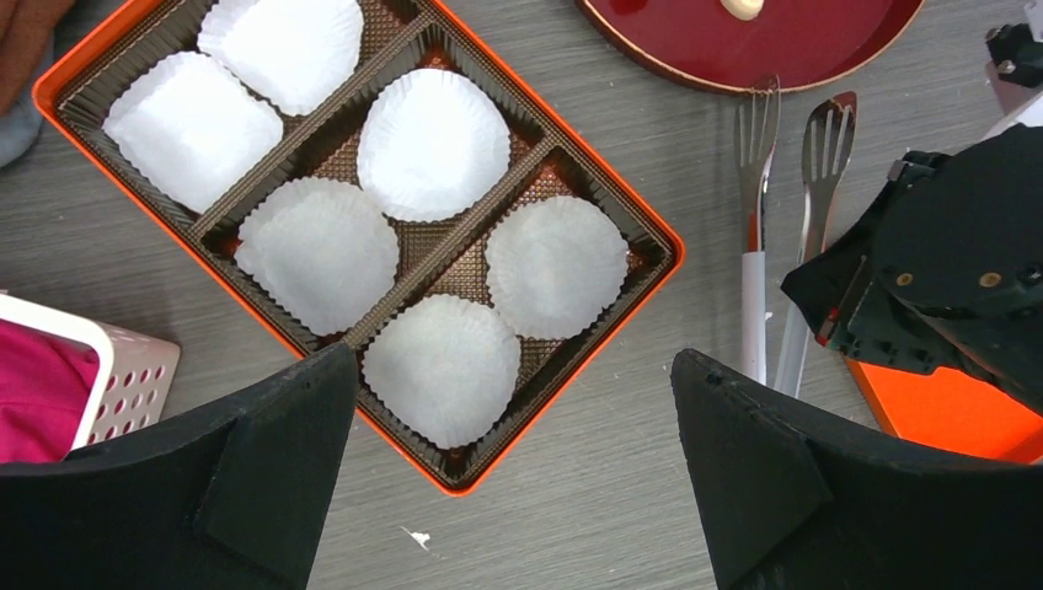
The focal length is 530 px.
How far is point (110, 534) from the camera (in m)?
0.060
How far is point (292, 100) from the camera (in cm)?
33.4
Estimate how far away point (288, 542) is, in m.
0.106
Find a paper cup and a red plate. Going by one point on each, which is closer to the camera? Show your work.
Paper cup: at (436, 140), depth ≈ 34.9 cm
Red plate: at (813, 39), depth ≈ 38.6 cm
Comparison: 34.9 < 38.6
Answer: paper cup
